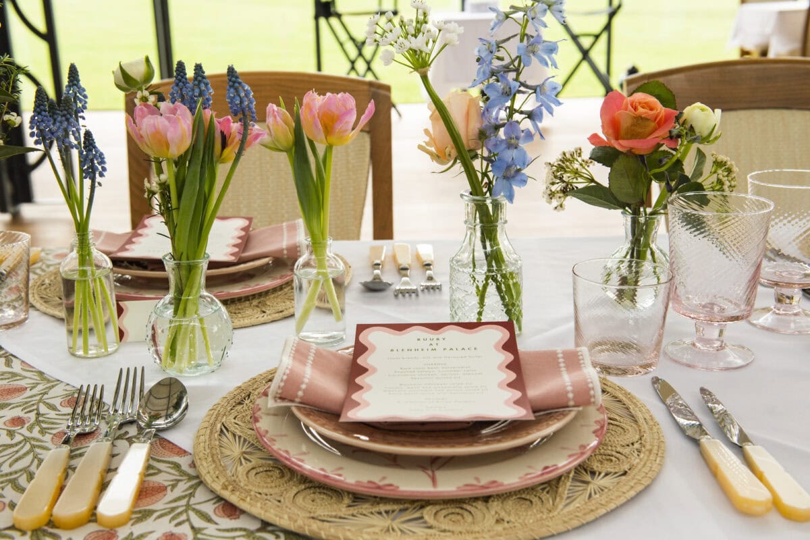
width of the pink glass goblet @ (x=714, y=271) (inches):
3
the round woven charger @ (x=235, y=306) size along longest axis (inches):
13
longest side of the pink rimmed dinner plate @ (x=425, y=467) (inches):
9
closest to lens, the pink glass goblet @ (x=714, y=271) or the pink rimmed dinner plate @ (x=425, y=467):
pink rimmed dinner plate
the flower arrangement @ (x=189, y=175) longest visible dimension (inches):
10
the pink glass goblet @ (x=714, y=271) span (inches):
6
